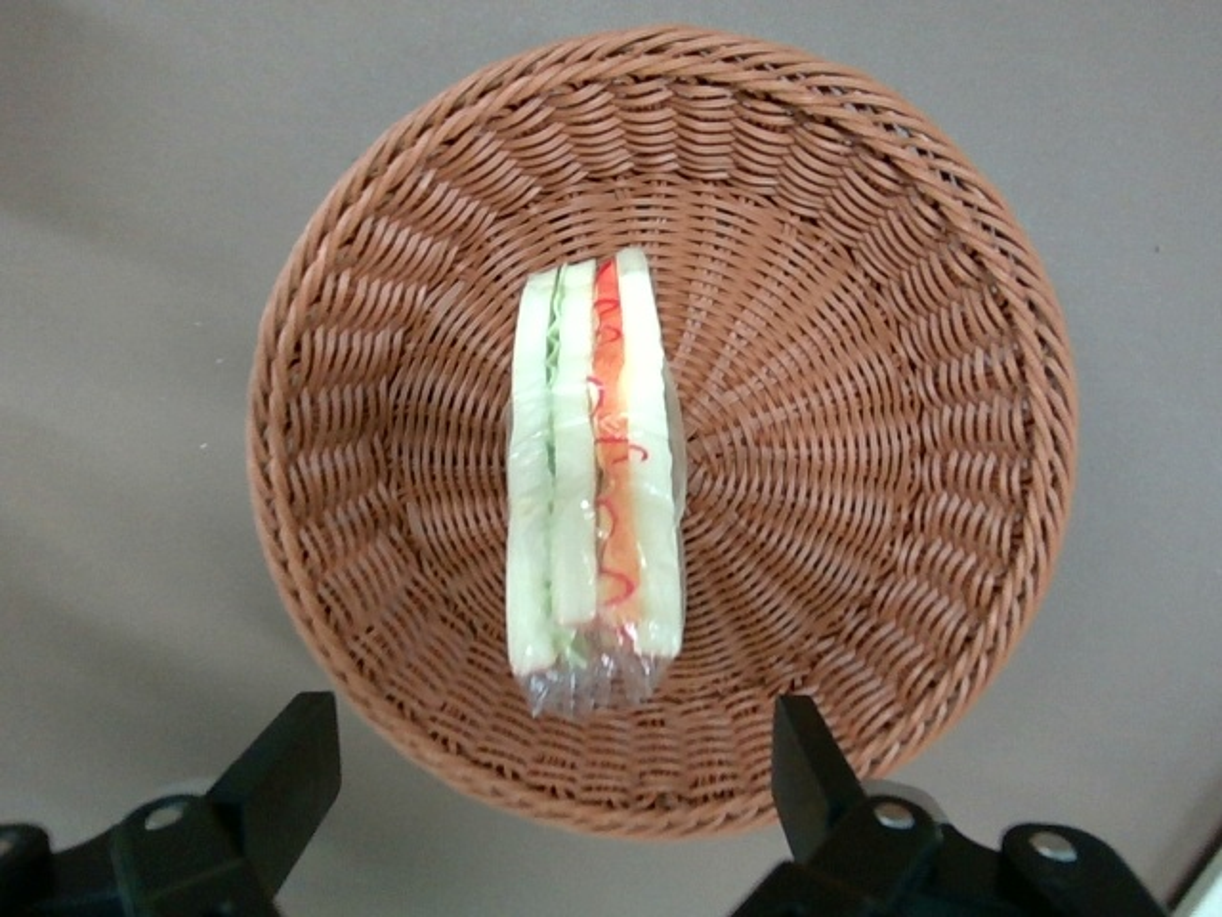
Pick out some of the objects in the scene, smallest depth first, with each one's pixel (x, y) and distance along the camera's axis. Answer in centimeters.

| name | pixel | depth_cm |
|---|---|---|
| wrapped sandwich | [594, 572] | 20.3 |
| brown wicker basket | [867, 348] | 28.7 |

